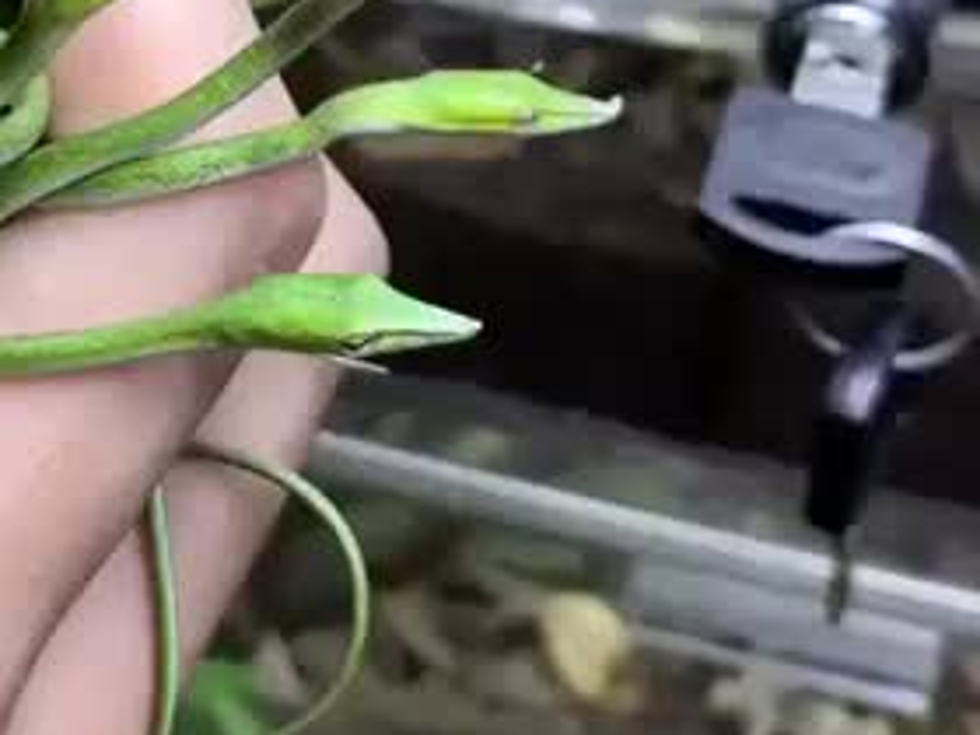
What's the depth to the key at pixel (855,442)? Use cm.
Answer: 53.9
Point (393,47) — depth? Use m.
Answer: 0.632
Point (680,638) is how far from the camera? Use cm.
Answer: 60.1
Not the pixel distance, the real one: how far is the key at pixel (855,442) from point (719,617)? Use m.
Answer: 0.069
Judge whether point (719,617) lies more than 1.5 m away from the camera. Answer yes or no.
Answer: No.
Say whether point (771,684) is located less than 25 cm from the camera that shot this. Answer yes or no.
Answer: No.
